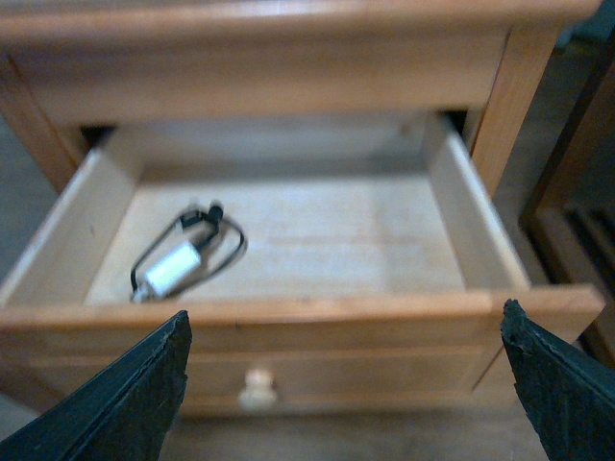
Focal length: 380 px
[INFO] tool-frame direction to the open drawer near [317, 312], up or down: down
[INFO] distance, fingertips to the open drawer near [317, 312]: 4.0 inches
